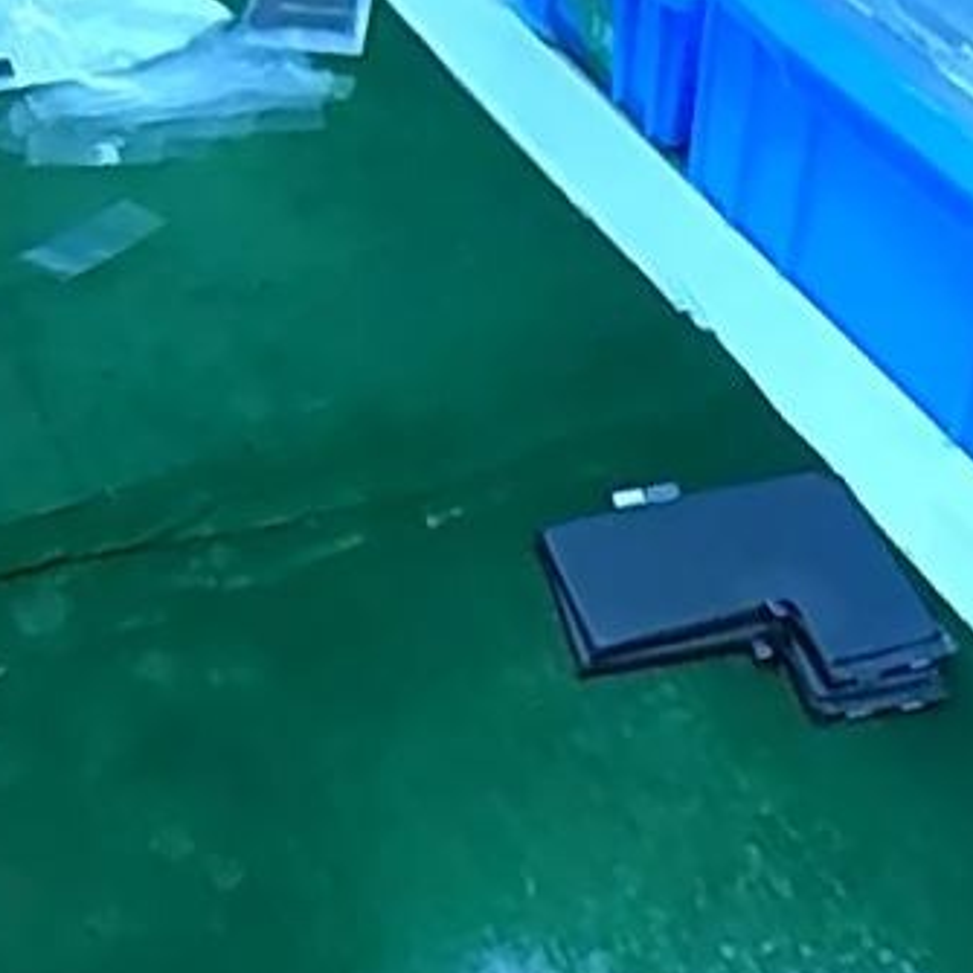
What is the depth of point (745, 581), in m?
0.363
